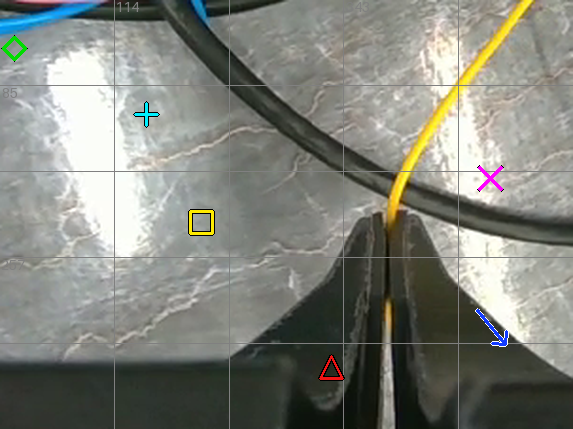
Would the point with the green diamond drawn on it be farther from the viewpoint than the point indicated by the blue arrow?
yep
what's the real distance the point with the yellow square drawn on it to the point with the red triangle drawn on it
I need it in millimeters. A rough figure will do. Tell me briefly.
It comes to 109 mm.
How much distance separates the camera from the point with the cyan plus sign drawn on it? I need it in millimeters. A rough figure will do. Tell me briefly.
About 177 mm from the camera.
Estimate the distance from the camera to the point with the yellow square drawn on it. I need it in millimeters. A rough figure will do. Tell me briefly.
It's about 184 mm away.
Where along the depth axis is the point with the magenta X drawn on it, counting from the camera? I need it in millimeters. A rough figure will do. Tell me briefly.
It's 185 mm away.
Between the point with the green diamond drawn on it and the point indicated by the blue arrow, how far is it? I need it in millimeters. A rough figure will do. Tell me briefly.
It comes to 134 mm.
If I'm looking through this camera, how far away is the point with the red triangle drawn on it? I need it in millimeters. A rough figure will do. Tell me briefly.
It's 78 mm away.
